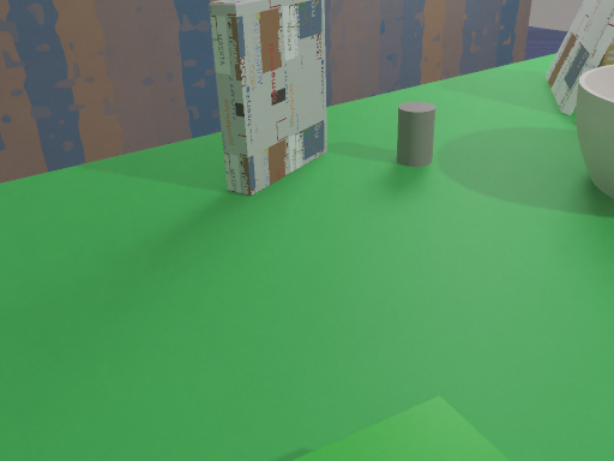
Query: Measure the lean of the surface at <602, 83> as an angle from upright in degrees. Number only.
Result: 4
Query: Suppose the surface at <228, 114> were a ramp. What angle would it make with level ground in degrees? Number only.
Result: 90
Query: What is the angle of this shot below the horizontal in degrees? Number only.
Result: 27
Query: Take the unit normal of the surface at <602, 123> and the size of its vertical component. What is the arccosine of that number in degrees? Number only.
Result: 85
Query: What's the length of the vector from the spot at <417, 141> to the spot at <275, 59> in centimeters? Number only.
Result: 8
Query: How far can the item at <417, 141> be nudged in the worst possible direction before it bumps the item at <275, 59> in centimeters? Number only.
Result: 4
